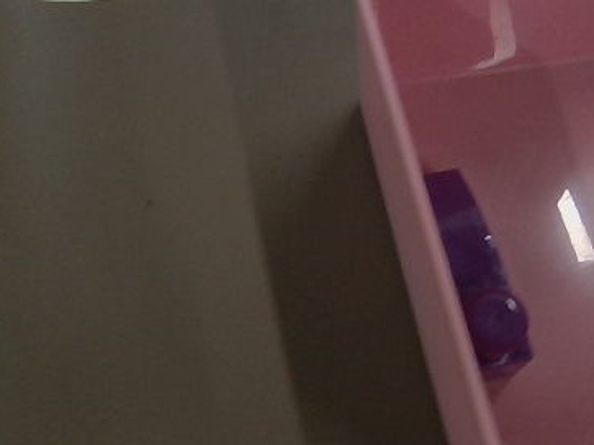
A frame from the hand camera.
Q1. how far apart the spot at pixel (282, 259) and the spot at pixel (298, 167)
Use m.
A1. Around 0.05 m, point to point.

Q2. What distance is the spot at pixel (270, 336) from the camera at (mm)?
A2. 336 mm or so.

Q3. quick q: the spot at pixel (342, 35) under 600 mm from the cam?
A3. yes

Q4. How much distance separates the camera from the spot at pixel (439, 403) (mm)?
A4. Close to 320 mm.

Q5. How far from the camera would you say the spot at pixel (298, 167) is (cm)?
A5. The camera is 37 cm from the spot at pixel (298, 167).

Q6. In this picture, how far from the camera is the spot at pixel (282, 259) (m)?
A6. The depth is 0.35 m.

